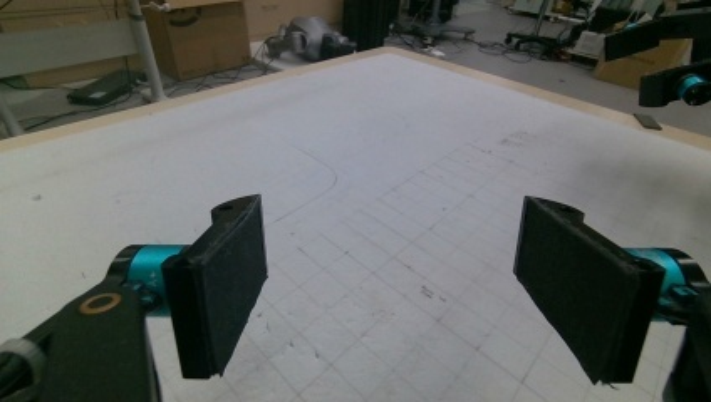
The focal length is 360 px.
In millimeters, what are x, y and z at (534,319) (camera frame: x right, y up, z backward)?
(101, -67, -203)

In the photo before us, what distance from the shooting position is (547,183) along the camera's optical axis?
1.048 feet

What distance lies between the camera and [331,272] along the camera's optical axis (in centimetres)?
22.2

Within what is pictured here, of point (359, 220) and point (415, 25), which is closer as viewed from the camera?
point (359, 220)

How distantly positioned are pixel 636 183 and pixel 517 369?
25.2 centimetres

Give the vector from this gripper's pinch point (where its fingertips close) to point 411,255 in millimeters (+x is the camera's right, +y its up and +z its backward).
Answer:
(27, -30, -125)

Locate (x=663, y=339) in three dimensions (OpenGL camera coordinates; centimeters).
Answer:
(16.9, -7.6, -19.7)

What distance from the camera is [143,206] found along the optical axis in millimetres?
260

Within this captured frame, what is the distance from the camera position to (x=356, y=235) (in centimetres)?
25.0

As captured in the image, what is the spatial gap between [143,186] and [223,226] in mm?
241

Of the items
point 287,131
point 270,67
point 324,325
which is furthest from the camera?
point 270,67

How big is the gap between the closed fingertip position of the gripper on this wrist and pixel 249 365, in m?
0.111

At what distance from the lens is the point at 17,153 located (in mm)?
309

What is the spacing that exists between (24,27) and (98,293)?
194.2cm

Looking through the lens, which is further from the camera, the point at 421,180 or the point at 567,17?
the point at 567,17

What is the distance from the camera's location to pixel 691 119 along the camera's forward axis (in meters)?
2.136

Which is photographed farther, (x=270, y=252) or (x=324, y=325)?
(x=270, y=252)

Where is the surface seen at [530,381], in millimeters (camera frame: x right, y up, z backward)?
(85, -88, -174)

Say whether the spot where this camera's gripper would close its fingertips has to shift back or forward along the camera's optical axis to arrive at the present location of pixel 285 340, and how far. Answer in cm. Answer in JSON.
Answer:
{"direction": "forward", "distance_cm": 7.1}

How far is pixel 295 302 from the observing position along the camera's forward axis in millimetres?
202

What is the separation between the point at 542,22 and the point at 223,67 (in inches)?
121.07

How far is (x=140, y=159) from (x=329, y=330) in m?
0.233

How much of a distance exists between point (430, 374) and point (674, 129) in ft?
1.653

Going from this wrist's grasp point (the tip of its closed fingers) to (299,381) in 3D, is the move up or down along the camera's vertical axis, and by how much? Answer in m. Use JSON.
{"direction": "down", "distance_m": 0.077}

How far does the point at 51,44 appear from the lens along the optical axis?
4.718 ft

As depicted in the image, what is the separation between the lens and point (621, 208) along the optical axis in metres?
0.294

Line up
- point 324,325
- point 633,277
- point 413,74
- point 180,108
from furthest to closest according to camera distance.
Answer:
point 413,74 → point 180,108 → point 324,325 → point 633,277
